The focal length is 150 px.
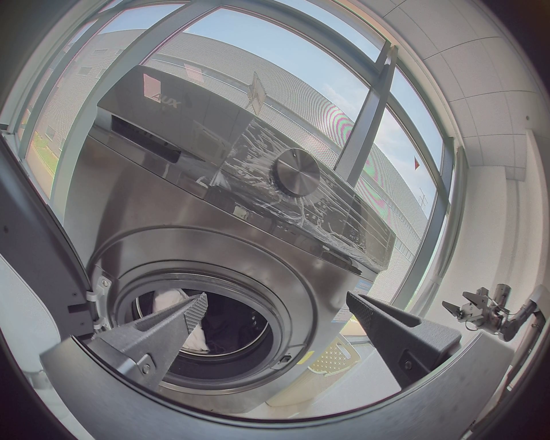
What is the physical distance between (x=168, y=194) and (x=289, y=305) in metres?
0.235

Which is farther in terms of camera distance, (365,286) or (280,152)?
(365,286)

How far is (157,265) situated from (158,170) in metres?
0.116

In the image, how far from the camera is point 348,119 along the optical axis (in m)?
0.831

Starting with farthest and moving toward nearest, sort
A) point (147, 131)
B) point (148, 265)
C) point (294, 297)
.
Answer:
point (294, 297), point (148, 265), point (147, 131)

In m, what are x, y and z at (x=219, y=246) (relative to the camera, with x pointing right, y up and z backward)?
(-0.067, -0.034, -0.173)

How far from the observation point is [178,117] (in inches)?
5.04

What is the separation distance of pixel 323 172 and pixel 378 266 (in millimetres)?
234

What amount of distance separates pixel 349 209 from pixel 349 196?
2.2 cm

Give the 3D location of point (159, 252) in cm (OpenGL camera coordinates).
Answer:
(-14.1, -4.2, -15.3)

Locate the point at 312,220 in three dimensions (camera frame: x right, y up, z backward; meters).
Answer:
(0.049, -0.003, -0.194)

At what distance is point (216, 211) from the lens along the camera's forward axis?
162mm

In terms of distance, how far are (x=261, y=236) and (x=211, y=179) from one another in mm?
88

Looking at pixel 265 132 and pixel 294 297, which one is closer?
pixel 265 132

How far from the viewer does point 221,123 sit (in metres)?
0.146

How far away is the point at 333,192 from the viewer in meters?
0.210

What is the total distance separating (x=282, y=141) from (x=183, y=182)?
0.125 meters

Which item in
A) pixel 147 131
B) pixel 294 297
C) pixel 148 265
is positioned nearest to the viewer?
pixel 147 131

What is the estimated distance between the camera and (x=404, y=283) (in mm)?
1197

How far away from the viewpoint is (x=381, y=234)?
0.871 ft

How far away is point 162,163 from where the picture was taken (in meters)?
0.133

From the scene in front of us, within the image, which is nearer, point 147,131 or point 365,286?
point 147,131

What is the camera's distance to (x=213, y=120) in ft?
0.469
